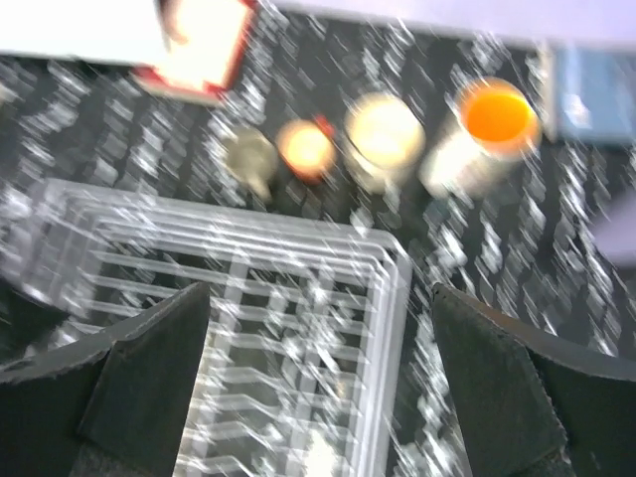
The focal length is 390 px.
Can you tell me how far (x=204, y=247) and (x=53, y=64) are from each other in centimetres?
40.2

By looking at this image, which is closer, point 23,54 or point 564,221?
point 564,221

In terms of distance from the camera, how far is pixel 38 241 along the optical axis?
52.8 centimetres

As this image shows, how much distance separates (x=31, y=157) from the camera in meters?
0.56

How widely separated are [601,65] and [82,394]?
758mm

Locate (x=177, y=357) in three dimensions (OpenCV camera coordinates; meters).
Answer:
(-0.044, 0.035, 0.117)

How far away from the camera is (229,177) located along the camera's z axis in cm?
55.1

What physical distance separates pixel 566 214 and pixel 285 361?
428 millimetres

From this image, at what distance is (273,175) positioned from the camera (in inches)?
21.72

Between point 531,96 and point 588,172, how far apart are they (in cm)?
14.1

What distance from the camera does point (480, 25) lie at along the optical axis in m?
0.60

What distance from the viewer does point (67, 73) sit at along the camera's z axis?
60.3 centimetres

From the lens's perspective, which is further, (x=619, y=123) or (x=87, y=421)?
(x=619, y=123)

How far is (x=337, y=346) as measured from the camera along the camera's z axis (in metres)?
0.49

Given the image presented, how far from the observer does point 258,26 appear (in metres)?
0.62

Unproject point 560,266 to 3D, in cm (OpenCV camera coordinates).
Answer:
(31.7, 3.2, 51.1)

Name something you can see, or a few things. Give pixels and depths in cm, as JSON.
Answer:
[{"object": "cream mug", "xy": [383, 134], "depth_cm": 48.1}, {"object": "orange-lined mug", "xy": [487, 119], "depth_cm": 44.4}, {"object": "grey cup", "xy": [248, 156], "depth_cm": 51.2}, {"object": "orange cup", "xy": [305, 147], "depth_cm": 50.1}]
